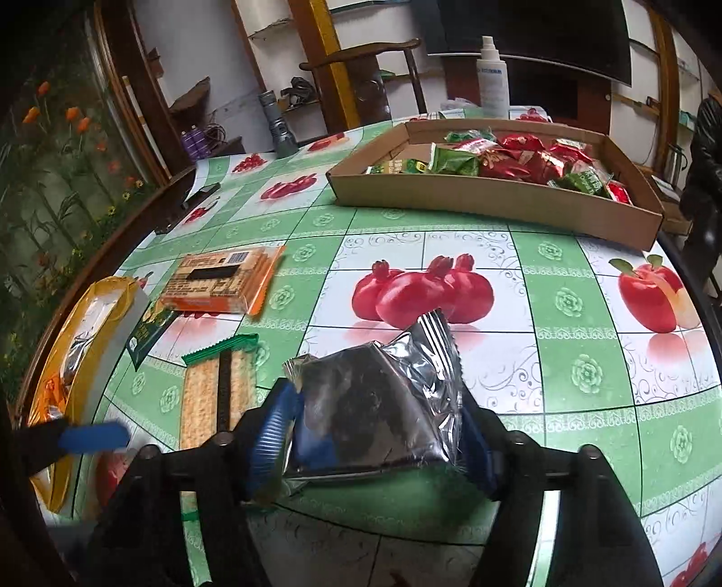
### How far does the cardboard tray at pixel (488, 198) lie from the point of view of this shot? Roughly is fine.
The camera is 19 cm from the cardboard tray at pixel (488, 198).

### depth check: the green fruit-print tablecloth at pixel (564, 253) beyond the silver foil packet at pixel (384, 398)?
Yes

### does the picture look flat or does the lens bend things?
bent by a wide-angle lens

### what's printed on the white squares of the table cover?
they have red fruit and pale swirly designs printed on them.

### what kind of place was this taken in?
it looks like a room indoors, with a chair, shelves and a big dark screen in the background.

